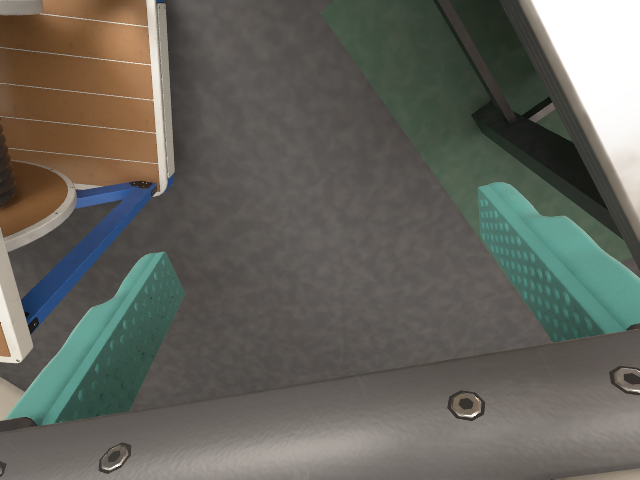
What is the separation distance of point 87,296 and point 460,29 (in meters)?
1.52

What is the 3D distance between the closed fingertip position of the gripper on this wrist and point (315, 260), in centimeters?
137.5

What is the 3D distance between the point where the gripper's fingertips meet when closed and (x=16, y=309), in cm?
64.1

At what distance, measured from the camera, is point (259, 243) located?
4.892 ft

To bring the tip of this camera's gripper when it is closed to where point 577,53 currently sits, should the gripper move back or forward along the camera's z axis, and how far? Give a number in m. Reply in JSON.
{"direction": "forward", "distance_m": 0.257}

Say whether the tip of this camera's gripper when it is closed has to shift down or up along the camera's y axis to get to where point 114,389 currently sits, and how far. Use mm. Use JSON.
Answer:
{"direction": "down", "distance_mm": 37}

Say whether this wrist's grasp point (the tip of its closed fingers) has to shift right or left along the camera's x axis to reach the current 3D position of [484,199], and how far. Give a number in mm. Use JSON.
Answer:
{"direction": "right", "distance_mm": 52}

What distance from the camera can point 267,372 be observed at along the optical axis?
1788mm

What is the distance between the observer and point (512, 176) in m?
1.37

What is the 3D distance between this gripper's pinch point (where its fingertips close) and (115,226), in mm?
949

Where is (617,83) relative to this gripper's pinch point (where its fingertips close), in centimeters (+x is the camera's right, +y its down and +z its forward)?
(29.6, -15.7, 27.0)

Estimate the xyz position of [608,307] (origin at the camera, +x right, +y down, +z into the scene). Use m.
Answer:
(0.055, 0.013, 0.082)

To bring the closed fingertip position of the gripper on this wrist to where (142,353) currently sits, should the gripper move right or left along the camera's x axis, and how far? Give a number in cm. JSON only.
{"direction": "left", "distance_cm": 5.4}

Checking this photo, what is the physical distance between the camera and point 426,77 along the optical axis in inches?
48.30

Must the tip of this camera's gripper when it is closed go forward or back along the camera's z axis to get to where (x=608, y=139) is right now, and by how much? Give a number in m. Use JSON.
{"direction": "forward", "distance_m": 0.297}

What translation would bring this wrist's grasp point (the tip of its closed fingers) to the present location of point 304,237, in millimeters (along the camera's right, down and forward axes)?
(-54, -10, 1328)

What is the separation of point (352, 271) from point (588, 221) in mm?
825

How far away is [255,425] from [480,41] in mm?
1342

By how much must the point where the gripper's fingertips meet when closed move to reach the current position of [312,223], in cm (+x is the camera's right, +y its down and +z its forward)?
(-2.6, -5.8, 130.2)

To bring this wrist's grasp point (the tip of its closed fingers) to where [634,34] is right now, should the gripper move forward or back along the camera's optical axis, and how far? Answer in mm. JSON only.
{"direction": "forward", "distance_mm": 249}
